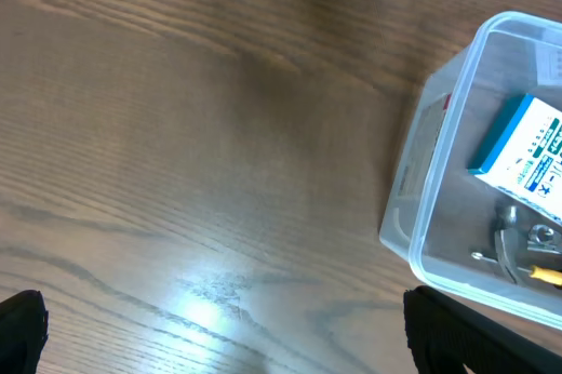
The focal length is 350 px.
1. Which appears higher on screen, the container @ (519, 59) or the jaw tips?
the container @ (519, 59)
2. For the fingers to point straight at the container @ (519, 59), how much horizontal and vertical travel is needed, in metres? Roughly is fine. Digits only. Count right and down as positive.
+0.22, -0.04
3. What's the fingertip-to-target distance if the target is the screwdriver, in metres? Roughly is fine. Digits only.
0.35
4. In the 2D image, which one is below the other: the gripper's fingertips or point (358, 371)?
point (358, 371)
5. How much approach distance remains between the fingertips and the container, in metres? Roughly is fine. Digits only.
0.22
